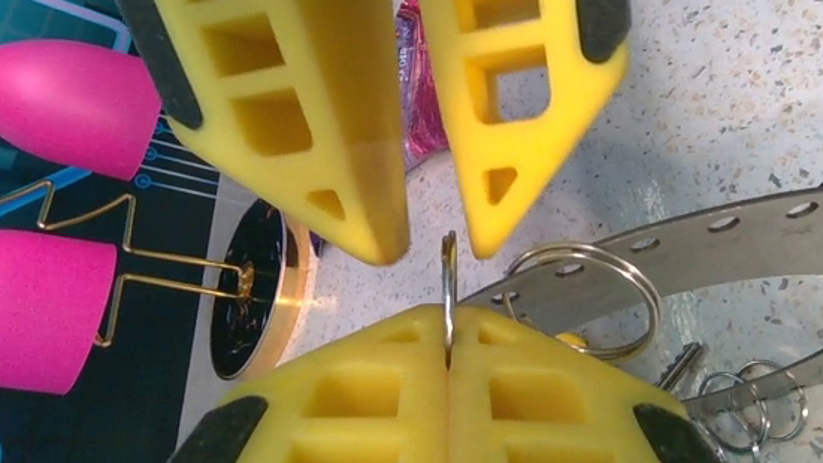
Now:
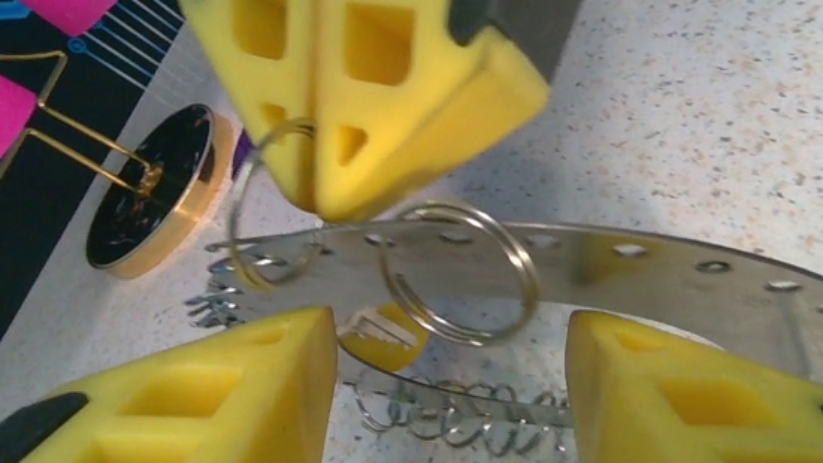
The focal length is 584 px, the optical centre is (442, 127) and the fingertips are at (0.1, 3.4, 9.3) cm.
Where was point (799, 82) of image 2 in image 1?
out of view
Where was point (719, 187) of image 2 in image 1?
[788, 101]
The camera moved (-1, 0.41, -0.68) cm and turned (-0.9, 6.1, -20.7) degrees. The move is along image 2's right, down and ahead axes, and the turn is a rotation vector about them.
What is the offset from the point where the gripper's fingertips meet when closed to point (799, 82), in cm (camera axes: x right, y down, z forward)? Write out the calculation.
Same point in image 1: out of view, so can't triangulate
Depth ≈ 21.9 cm
Right of the camera ≈ 13.6 cm
Down from the camera ≈ -1.7 cm
Offset = (right, down, depth) - fingertips = (13.6, -1.7, 21.9) - (0.1, 3.4, 9.3) = (13.5, -5.1, 12.6) cm
Between the fingers? no
